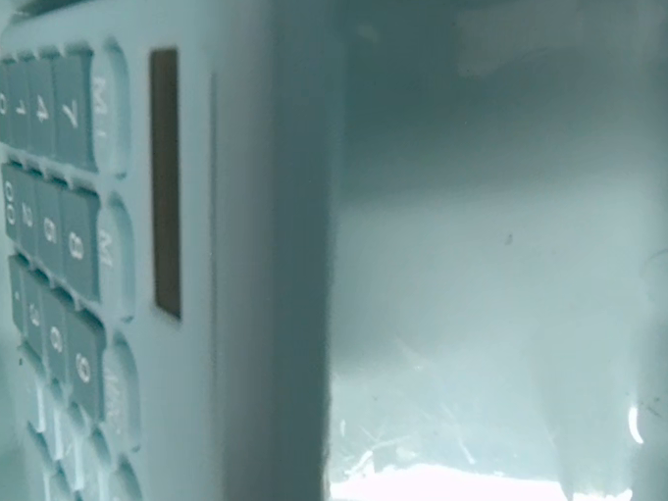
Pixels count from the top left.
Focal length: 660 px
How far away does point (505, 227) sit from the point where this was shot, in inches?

approx. 6.1 inches

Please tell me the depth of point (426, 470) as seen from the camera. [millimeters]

approx. 172 millimeters

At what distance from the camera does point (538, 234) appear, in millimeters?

approx. 153 millimeters

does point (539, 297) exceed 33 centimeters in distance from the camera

no

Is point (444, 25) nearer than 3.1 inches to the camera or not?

no

